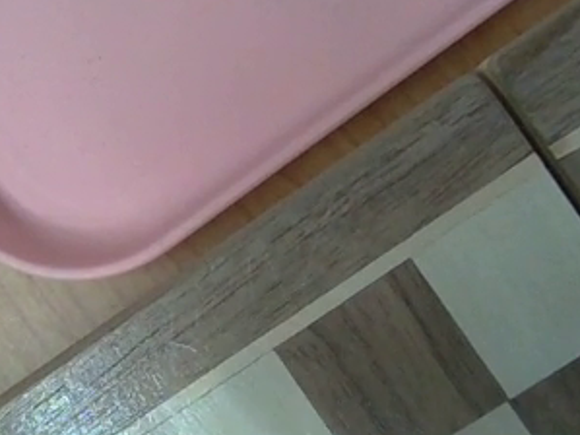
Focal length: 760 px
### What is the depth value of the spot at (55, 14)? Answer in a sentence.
The distance between the lens and the spot at (55, 14) is 16.3 cm.

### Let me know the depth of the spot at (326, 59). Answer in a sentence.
Judging by eye, the spot at (326, 59) is 16.1 cm from the camera.

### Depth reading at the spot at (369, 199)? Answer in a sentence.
The camera sees the spot at (369, 199) at a depth of 13.8 cm.

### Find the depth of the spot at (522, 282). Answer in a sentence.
The spot at (522, 282) sits 13.7 cm from the camera.

